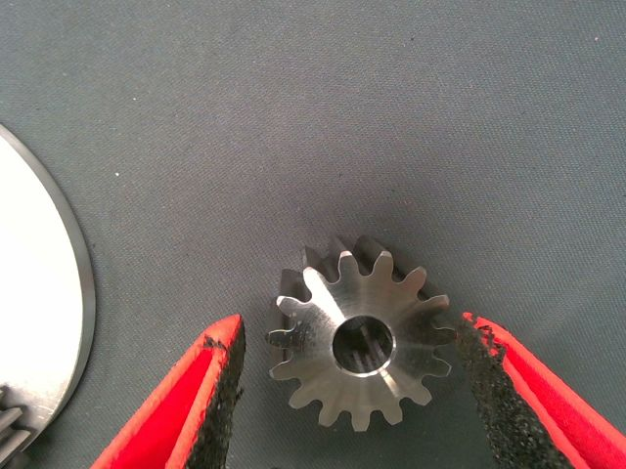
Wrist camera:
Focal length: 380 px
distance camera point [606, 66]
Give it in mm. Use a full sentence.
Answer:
From where the picture was taken, point [606, 66] is about 119 mm away.
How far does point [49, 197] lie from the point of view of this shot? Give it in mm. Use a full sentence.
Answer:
Along the camera's viewing axis, point [49, 197] is 111 mm out.
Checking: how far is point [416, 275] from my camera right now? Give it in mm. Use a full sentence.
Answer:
The depth of point [416, 275] is 91 mm.
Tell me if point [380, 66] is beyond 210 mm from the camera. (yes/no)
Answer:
no
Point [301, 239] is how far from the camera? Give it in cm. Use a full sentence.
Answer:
The z-distance from the camera to point [301, 239] is 11.9 cm.
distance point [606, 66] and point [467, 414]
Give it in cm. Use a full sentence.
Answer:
The estimated distance from point [467, 414] to point [606, 66] is 12.2 cm.
